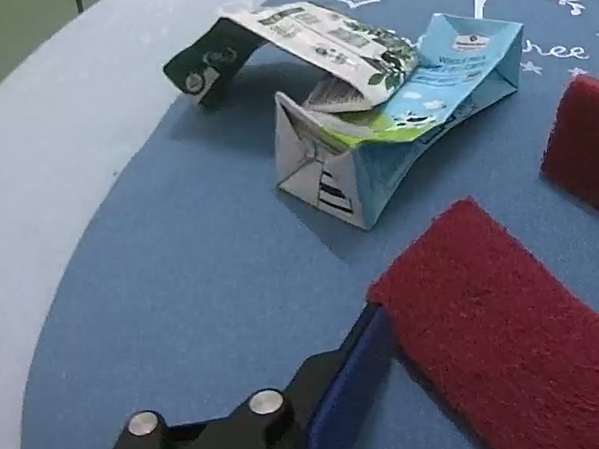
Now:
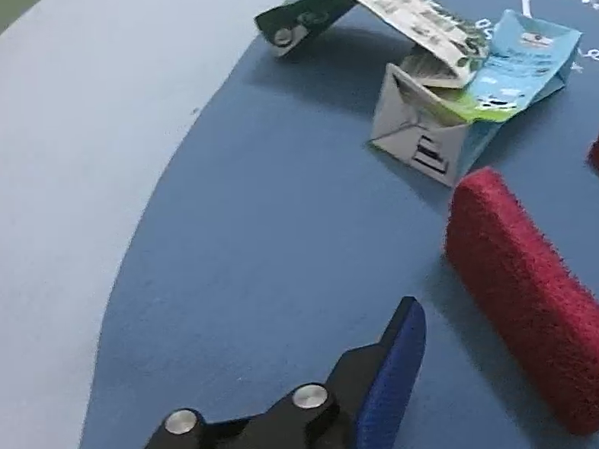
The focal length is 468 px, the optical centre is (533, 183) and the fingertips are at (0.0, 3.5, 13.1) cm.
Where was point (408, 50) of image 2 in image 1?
[319, 76]
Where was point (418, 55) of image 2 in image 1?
[326, 80]
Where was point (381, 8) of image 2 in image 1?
[278, 33]
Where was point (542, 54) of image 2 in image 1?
[477, 56]
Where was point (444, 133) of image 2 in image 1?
[337, 164]
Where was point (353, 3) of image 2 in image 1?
[252, 33]
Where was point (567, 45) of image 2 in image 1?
[504, 41]
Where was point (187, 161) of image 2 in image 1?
[104, 226]
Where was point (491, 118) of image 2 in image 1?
[399, 138]
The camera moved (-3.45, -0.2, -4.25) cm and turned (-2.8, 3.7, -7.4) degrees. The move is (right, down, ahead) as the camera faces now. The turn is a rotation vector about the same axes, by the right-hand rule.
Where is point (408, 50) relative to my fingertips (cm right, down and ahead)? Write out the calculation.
Same point in image 1: (319, 76)
Lens distortion: too large to triangulate
Depth ~ 25.4 cm
Right of the camera ~ -7.1 cm
Down from the camera ~ -7.6 cm
Offset = (right, down, depth) - fingertips = (-7.1, -7.6, 25.4) - (0.0, 3.5, 13.1) = (-7.1, -11.1, 12.3) cm
Between the fingers? no
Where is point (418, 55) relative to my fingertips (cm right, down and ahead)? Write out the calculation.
Same point in image 1: (326, 80)
Lens distortion: too large to triangulate
Depth ~ 21.3 cm
Right of the camera ~ -5.5 cm
Down from the camera ~ -6.1 cm
Offset = (right, down, depth) - fingertips = (-5.5, -6.1, 21.3) - (0.0, 3.5, 13.1) = (-5.5, -9.6, 8.2) cm
Between the fingers? no
